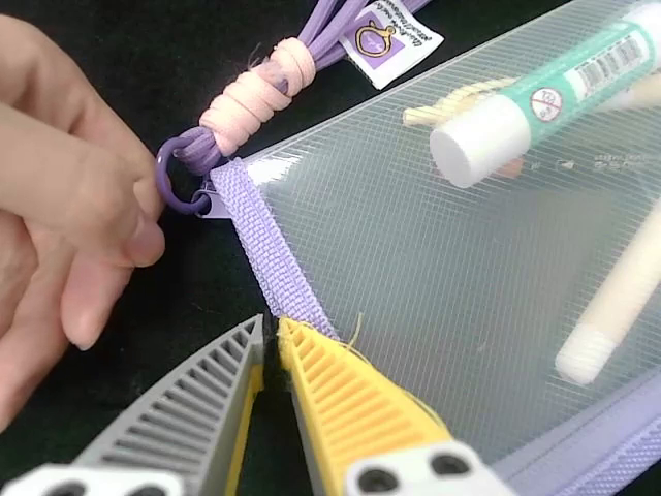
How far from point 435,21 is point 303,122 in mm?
77

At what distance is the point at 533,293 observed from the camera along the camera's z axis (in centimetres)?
15.7

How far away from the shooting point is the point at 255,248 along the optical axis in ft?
0.47

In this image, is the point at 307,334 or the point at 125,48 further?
the point at 125,48

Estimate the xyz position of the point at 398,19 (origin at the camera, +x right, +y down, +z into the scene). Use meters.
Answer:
(0.032, -0.089, 0.187)

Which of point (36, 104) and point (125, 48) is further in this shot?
point (125, 48)

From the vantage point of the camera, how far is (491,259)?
158mm

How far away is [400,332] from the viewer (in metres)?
0.15

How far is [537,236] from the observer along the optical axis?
0.16 metres

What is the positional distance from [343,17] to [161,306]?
125 mm

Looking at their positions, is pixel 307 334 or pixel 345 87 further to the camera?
pixel 345 87

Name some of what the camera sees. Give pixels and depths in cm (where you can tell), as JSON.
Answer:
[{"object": "zip ring", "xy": [184, 210]}, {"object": "pouch", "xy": [434, 311], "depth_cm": 15.3}]

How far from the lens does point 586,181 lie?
0.17 m

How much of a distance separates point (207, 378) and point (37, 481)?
0.123ft

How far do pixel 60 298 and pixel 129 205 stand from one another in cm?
4.8

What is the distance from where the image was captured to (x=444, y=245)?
0.519 feet

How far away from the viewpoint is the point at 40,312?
136mm

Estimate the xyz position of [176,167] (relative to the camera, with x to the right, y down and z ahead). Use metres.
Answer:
(-0.052, -0.027, 0.172)
